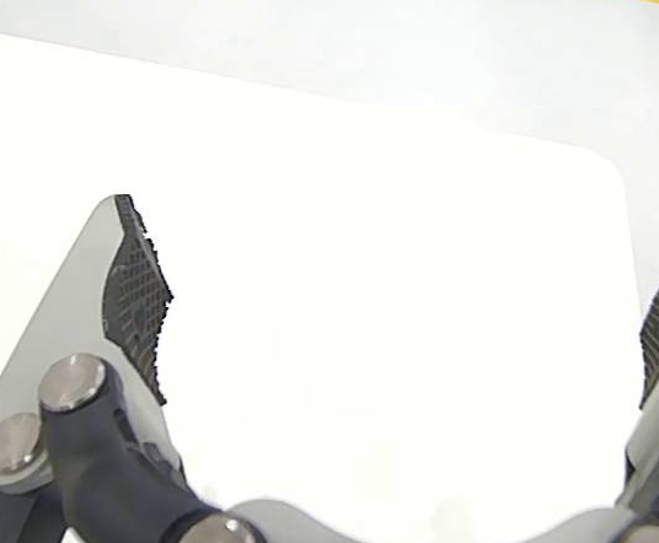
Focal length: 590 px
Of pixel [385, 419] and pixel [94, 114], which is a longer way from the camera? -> Pixel [94, 114]
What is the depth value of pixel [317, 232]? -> 14.8 in
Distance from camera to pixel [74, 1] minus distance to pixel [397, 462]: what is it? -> 50.3 in
